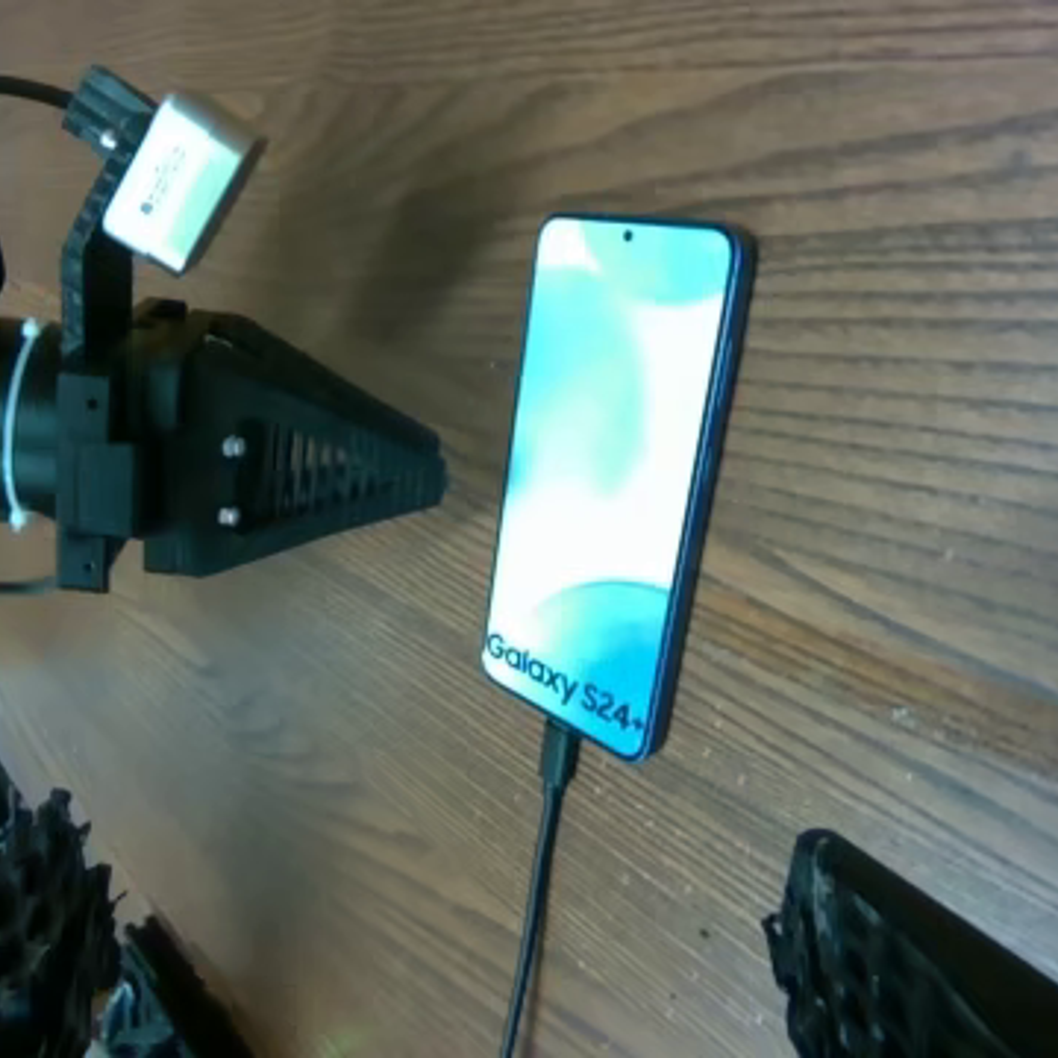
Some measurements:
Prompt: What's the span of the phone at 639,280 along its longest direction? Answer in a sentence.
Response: At its longest, the phone at 639,280 measures roughly 15.4cm.

